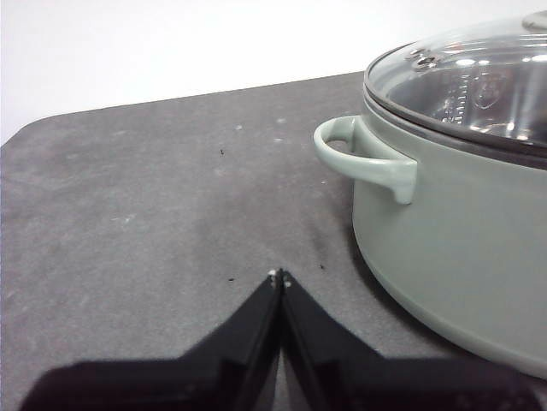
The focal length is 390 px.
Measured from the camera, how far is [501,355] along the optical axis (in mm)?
201

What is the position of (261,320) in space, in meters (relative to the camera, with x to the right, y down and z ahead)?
(-0.005, 0.028, 0.095)

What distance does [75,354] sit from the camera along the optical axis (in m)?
0.27

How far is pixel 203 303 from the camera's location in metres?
0.29

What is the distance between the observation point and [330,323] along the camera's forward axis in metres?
0.09

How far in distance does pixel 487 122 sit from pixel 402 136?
15.9 cm

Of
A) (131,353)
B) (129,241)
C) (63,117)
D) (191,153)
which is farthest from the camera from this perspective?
(63,117)

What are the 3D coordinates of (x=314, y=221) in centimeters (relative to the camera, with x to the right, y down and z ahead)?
(3.2, 1.4, 36.6)

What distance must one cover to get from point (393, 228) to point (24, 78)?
0.73 m

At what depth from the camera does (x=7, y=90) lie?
687 mm

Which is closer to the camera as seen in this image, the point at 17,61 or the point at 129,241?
the point at 129,241

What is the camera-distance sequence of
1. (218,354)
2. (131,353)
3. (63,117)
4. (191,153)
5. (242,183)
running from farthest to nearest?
(63,117) → (191,153) → (242,183) → (131,353) → (218,354)

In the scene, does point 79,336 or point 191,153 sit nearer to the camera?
point 79,336

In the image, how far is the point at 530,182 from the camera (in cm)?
15.6

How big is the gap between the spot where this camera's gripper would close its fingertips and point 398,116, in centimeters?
12.6

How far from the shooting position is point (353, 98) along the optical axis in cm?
63.7

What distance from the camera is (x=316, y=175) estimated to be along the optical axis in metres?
0.44

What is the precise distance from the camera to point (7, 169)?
0.54m

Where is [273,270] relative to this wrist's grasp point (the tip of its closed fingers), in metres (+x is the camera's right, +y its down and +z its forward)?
(-0.007, 0.023, 0.193)

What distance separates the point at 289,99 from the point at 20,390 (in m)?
0.54

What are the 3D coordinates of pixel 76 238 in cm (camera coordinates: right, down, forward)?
(-19.8, 3.1, 38.0)

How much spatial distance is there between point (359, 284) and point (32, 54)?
68.9 centimetres

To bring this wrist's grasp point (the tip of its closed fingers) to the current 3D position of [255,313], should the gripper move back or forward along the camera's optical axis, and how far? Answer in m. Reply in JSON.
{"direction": "back", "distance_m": 0.025}

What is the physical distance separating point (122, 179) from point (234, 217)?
0.586ft

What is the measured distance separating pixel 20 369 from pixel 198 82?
23.29 inches

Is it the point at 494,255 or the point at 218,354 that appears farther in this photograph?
the point at 494,255

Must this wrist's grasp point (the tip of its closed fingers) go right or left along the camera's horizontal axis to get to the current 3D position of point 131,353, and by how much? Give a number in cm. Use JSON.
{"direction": "left", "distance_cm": 10.1}
